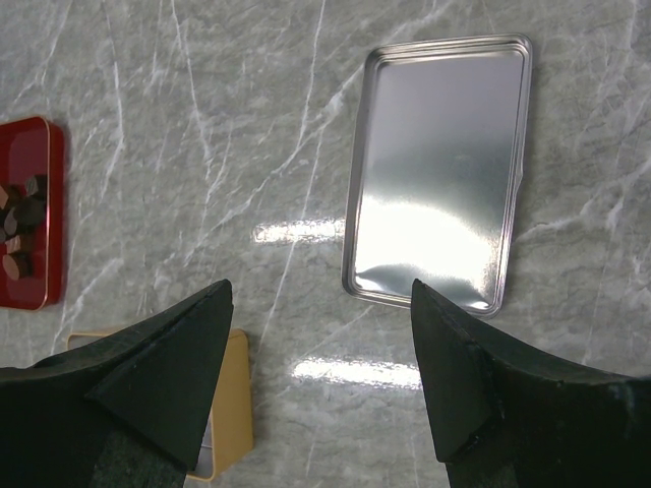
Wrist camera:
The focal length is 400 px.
[request] Estimate the distance from the camera to the point at x=359, y=252. A rough figure will do. Don't use digits.
[reply] three hundred nineteen millimetres
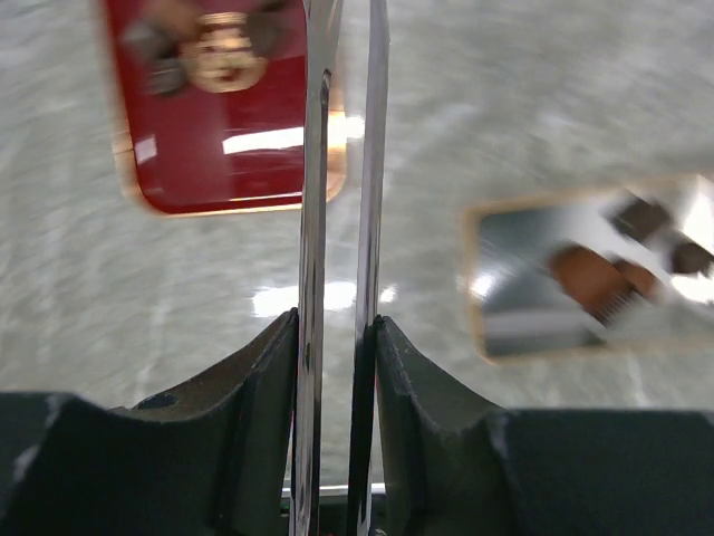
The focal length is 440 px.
[request] Estimate the distance from the camera to the point at x=240, y=131. A rough figure will do. Don't use digits.
[reply] three hundred forty-one millimetres
